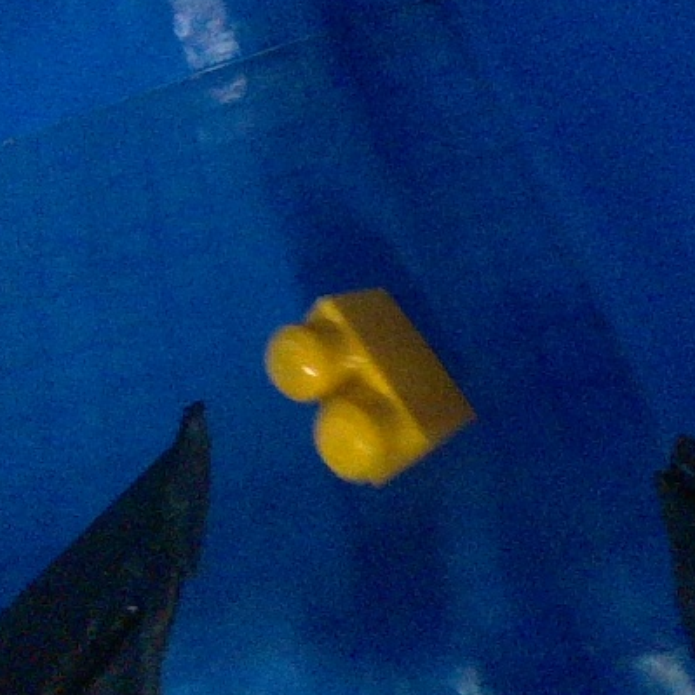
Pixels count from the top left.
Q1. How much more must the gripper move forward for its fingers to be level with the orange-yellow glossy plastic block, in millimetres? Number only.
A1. 151

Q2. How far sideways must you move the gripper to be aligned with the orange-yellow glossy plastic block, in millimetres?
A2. left: 12

